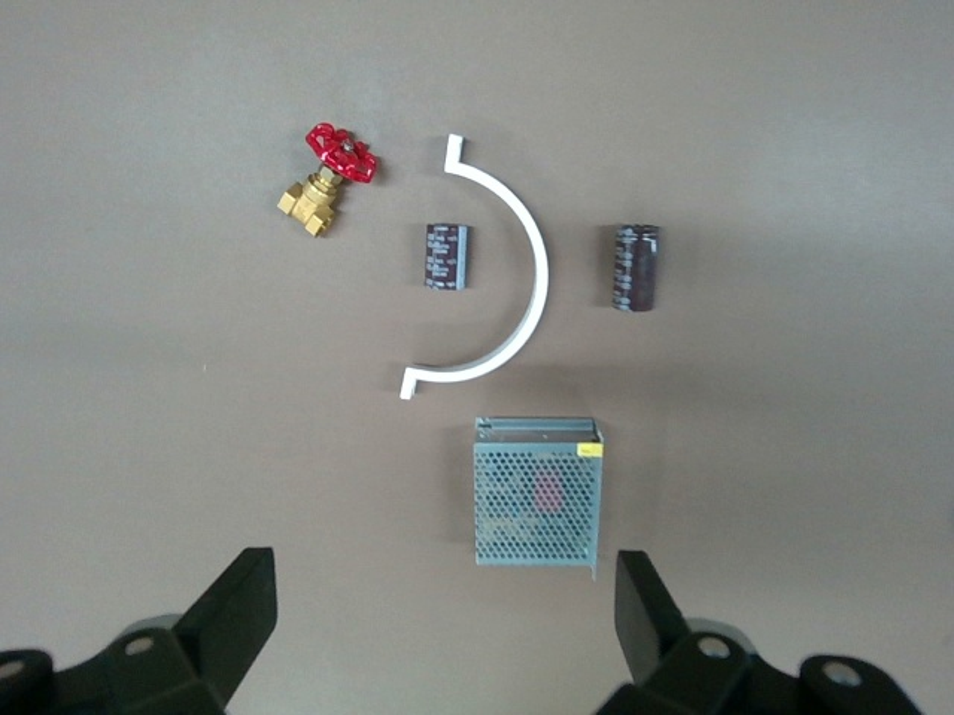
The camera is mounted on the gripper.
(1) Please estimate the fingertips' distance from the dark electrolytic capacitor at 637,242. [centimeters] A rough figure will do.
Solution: The dark electrolytic capacitor at 637,242 is located 32 cm from the end effector's fingertips.
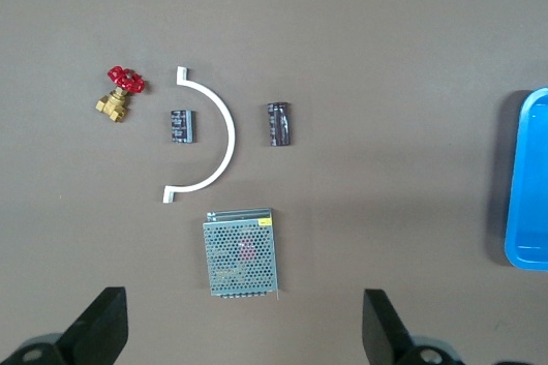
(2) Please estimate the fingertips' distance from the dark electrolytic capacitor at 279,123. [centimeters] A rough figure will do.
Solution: The dark electrolytic capacitor at 279,123 is located 42 cm from the end effector's fingertips.
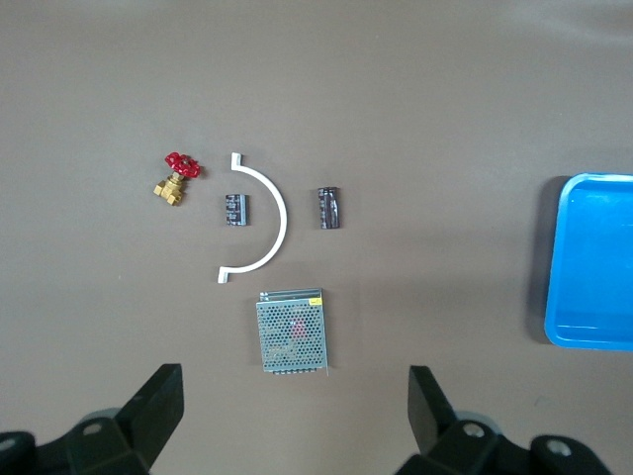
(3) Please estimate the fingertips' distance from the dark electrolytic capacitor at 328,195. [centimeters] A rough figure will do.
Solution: The dark electrolytic capacitor at 328,195 is located 43 cm from the end effector's fingertips.
